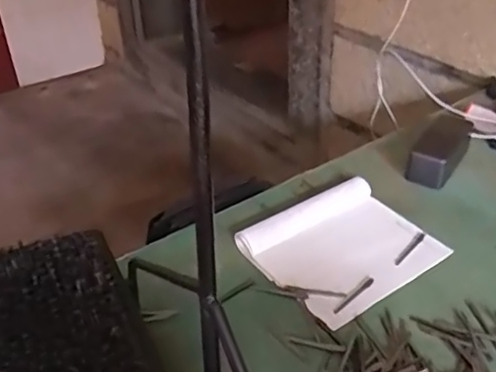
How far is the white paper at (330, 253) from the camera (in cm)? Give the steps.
Edge pixels: (234, 235), (451, 253)
Physical size ≈ 25.3 cm
Apparent size = √((451 - 234)² + (253 - 235)²) = 218 px
Focal length ≈ 580 px
Depth = focal length · physical size / apparent size = 580 · 25.3 / 218 = 67.3 cm
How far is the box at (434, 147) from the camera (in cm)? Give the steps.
Edge pixels: (458, 117), (416, 183)
Physical size ≈ 11.2 cm
Apparent size = √((458 - 416)² + (183 - 117)²) = 78 px
Depth = focal length · physical size / apparent size = 580 · 11.2 / 78 = 83.3 cm
